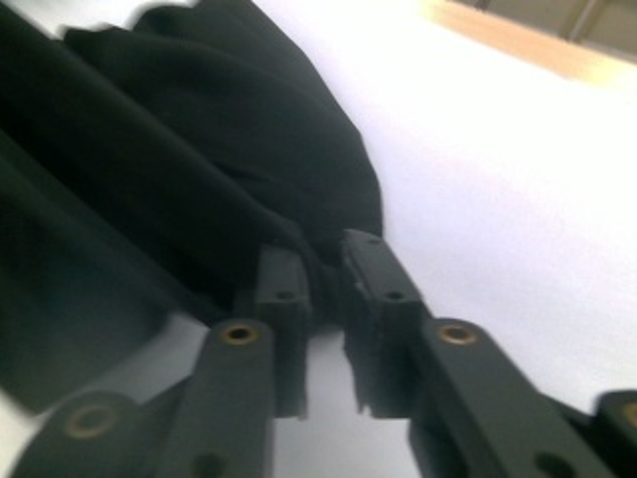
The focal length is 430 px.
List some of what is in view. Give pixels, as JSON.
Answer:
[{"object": "cloth", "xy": [160, 128]}]

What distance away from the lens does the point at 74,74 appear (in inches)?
4.39

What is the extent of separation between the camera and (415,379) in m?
0.078

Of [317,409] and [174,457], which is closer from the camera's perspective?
[174,457]

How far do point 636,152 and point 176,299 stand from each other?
0.278m

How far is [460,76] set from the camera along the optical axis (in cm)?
30.6

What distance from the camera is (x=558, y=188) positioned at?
0.806ft

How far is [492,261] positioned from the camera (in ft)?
0.692

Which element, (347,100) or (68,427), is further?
(347,100)

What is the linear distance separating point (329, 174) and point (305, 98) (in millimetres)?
41

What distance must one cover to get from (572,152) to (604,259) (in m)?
0.079

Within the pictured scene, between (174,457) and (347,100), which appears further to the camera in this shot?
(347,100)

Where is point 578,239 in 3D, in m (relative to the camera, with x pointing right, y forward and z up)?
(0.128, 0.224, 0.000)

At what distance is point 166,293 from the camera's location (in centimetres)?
13.2

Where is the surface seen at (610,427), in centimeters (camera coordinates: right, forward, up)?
(3.7, 5.9, -2.4)

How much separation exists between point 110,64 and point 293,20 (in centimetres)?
19.2

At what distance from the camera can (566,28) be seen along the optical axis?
125.2cm

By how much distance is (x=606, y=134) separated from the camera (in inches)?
10.97
